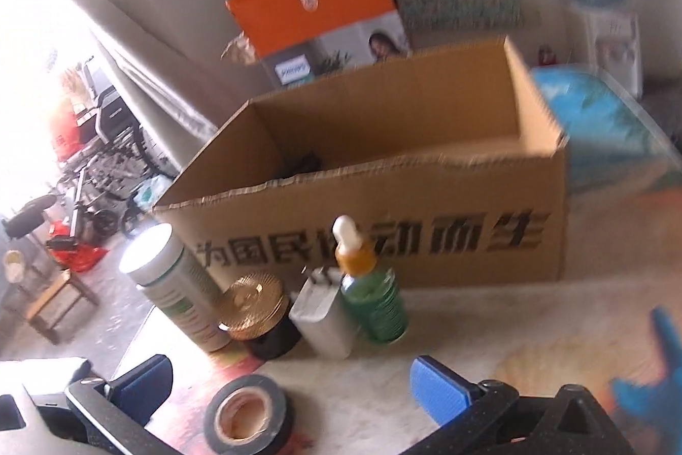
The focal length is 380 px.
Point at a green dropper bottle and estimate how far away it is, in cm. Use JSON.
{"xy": [369, 290], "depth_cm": 22.9}
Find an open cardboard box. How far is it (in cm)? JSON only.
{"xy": [387, 199], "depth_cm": 22.2}
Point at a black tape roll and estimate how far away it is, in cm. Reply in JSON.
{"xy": [248, 417], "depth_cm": 26.1}
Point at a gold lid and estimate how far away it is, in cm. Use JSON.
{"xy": [260, 316], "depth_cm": 27.4}
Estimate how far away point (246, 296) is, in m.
0.294
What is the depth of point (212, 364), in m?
0.322
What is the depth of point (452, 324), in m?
0.245
